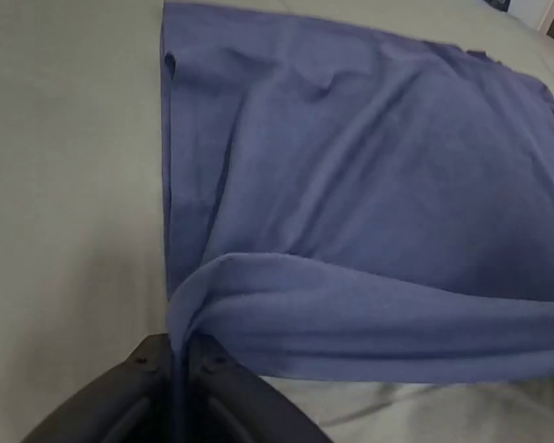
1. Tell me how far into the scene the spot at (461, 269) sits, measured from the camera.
24.1 cm.
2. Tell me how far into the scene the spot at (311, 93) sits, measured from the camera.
30.1 cm.
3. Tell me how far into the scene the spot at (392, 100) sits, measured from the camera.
33.0 cm.
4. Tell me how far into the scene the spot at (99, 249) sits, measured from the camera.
19.0 cm.
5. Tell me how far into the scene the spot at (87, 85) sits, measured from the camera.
26.0 cm.
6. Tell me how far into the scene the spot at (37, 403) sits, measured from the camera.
13.7 cm.
